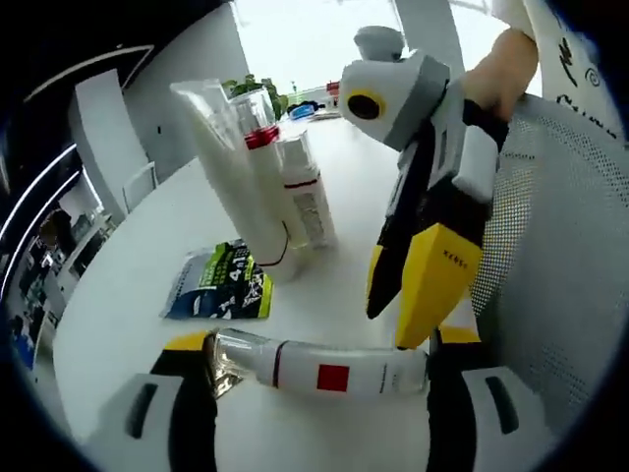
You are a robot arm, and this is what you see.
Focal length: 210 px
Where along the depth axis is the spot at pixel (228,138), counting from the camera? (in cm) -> In camera coordinates, the spot at pixel (228,138) has a depth of 11.6 centimetres.
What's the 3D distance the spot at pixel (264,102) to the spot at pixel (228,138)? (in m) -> The spot at pixel (228,138) lies at a distance from the spot at pixel (264,102) of about 0.061 metres.
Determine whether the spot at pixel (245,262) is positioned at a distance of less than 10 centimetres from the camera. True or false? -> false
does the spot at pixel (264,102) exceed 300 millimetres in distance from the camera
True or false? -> false
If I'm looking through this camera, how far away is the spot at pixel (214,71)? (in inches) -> Seen from the camera, the spot at pixel (214,71) lies at a depth of 67.0 inches.
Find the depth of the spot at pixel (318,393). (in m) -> The distance between the lens and the spot at pixel (318,393) is 0.085 metres.
